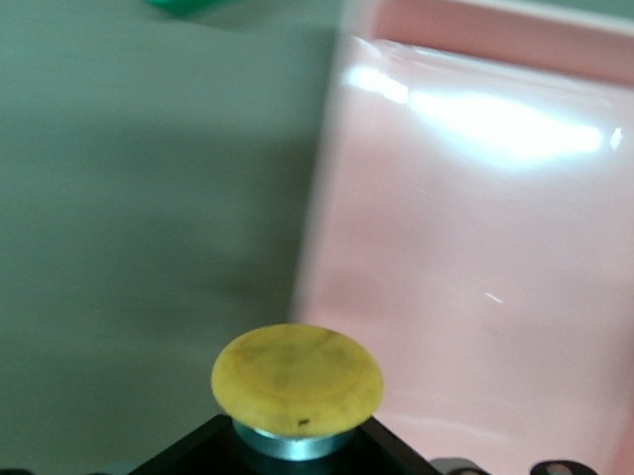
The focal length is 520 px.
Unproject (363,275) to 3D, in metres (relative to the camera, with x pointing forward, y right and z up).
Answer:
(0.352, 0.031, -0.026)

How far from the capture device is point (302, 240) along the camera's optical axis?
349 mm

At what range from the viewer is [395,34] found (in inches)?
11.69

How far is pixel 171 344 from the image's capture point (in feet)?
1.234

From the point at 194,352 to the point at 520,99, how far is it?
278 millimetres

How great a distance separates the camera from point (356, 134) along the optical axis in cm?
33.0

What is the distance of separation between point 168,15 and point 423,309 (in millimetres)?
253

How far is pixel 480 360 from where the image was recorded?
35.8 centimetres

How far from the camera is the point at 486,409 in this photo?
36.6 cm

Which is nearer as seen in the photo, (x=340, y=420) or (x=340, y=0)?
(x=340, y=420)

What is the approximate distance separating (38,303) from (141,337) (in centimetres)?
7.9

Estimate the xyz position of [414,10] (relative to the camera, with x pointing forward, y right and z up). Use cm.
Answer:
(24.9, 4.7, 11.0)

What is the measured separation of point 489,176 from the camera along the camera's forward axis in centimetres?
33.0

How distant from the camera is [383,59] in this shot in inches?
12.52

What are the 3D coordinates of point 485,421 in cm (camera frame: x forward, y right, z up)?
(36.8, 12.1, -13.2)

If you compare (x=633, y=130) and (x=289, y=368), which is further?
(x=633, y=130)

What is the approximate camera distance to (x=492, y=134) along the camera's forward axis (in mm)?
324

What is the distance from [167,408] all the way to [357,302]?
0.165 metres

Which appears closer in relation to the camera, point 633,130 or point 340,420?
point 340,420

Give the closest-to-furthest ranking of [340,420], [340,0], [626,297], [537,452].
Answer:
[340,420] → [340,0] → [626,297] → [537,452]

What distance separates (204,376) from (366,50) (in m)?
0.250

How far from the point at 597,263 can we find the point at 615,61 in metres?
0.134

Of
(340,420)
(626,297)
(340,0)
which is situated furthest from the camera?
(626,297)
